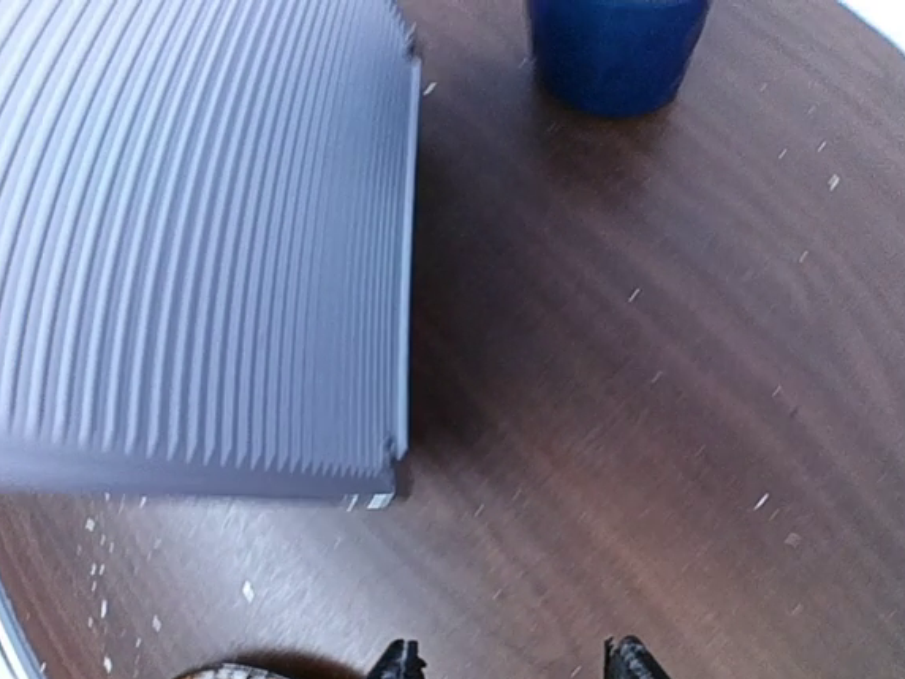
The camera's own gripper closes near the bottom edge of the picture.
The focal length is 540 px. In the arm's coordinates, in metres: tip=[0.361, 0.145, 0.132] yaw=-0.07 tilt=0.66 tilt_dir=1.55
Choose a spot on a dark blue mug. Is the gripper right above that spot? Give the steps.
Dark blue mug: at (609, 56)
Going straight down, the gripper lands at: (527, 582)
Error right in the image ≈ 0.043 m
Error up in the image ≈ 0.216 m
Image right, in the arm's axes = (cos(yaw), sin(yaw)) = (cos(-0.07), sin(-0.07)) = (0.998, -0.070)
Image up, in the arm's axes = (-sin(yaw), cos(yaw)) = (0.070, 0.998)
Move = error right × image right + error up × image up = 0.043 × (0.998, -0.070) + 0.216 × (0.070, 0.998) = (0.058, 0.213) m
New position = tip + move = (0.361, 0.145) + (0.058, 0.213) = (0.419, 0.358) m
Length of the move = √(0.058² + 0.213²) = 0.221 m
Lined up (within 0.02 m)? 0.221 ≥ 0.02, so no
